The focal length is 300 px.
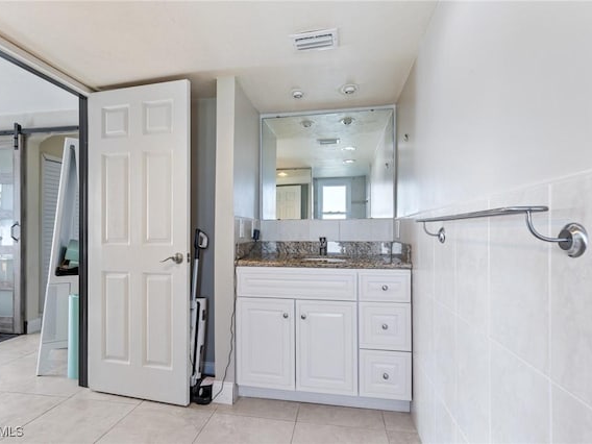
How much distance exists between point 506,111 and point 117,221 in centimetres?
234

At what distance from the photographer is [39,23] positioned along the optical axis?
1.57 metres

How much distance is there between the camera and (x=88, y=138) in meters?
2.26

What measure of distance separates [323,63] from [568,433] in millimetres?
2016

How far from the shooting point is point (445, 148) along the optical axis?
1.36 m

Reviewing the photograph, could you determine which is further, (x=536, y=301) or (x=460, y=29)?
(x=460, y=29)

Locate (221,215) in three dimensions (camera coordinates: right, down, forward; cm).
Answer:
(-53, -5, 213)

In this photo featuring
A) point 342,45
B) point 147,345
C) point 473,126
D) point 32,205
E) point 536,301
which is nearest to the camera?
point 536,301

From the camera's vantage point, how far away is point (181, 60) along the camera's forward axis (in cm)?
195

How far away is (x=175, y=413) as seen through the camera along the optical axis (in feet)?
6.41

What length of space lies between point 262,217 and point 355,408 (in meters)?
1.65

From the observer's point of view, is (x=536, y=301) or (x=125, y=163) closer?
(x=536, y=301)

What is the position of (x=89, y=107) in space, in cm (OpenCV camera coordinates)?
(-158, -87, 225)

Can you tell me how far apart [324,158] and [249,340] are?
1.69 metres

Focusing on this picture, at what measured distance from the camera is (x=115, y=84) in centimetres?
227

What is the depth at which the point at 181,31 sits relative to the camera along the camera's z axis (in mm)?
1655

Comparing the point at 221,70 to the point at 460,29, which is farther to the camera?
the point at 221,70

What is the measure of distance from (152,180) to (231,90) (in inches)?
33.9

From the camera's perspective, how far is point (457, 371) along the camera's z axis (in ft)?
4.02

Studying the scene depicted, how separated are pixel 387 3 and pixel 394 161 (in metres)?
1.29

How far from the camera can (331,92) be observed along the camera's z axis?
2.39m

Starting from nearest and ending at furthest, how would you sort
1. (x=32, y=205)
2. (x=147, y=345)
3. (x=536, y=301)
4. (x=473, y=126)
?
(x=536, y=301)
(x=473, y=126)
(x=147, y=345)
(x=32, y=205)

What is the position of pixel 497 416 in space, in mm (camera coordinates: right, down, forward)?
(597, 578, 926)
